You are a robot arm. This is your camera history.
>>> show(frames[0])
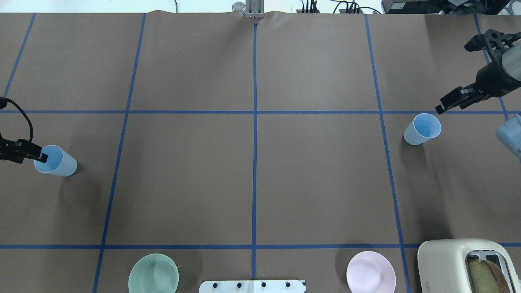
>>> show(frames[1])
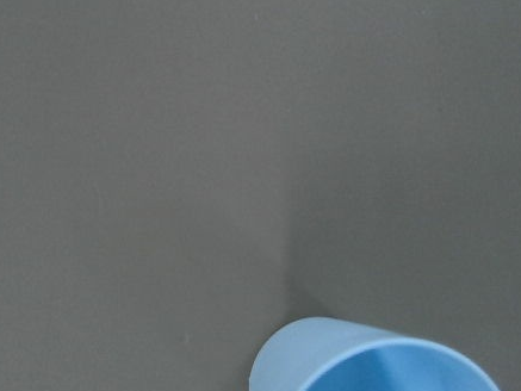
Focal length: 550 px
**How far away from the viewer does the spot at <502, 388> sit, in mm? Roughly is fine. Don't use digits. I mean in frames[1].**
two hundred fifty-seven millimetres

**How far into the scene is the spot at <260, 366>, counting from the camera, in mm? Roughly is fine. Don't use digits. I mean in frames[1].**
two hundred sixteen millimetres

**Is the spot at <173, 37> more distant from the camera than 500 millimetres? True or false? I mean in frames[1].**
false

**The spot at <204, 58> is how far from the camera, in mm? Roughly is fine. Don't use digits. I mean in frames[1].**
two hundred thirty-five millimetres

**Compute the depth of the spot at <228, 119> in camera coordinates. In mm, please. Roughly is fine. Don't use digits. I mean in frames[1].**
two hundred thirty-six millimetres

